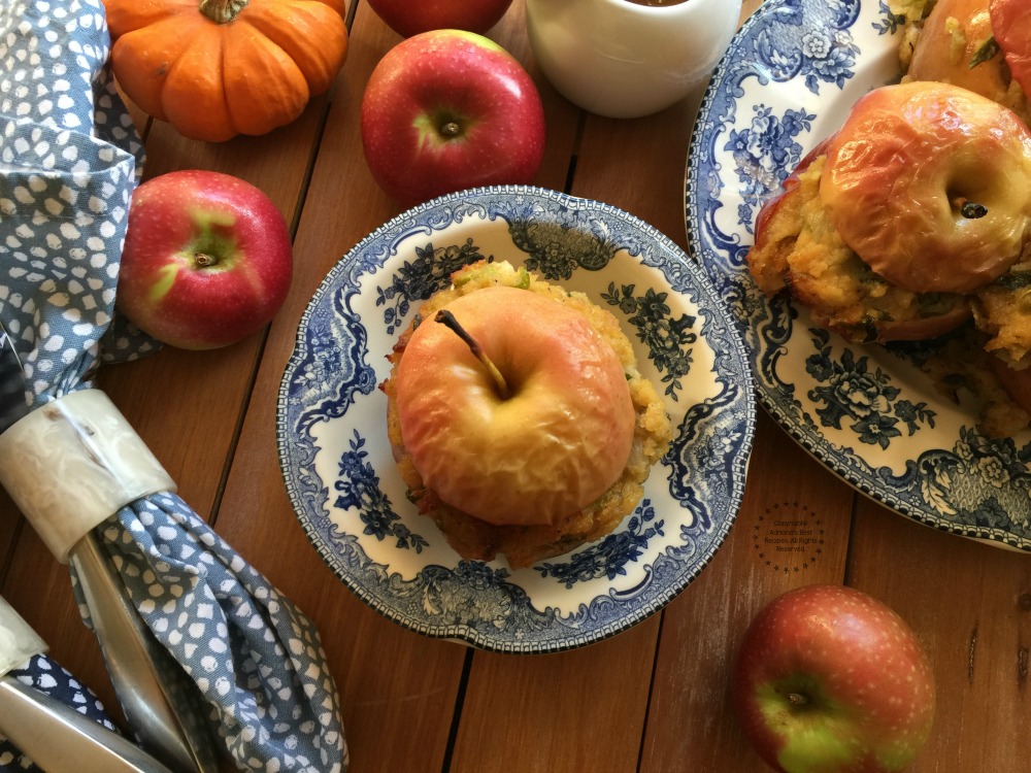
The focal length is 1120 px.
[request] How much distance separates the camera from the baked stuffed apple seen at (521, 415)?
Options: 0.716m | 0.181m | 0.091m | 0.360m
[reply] 0.360m
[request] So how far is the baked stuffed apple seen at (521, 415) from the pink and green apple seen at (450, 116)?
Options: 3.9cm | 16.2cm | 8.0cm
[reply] 16.2cm
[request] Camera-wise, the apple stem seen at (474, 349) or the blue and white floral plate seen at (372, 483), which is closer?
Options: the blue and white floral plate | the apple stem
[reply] the apple stem
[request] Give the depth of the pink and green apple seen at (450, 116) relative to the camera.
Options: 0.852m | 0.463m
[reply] 0.463m
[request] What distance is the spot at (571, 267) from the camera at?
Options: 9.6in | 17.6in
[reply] 17.6in
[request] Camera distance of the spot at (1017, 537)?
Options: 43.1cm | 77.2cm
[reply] 43.1cm
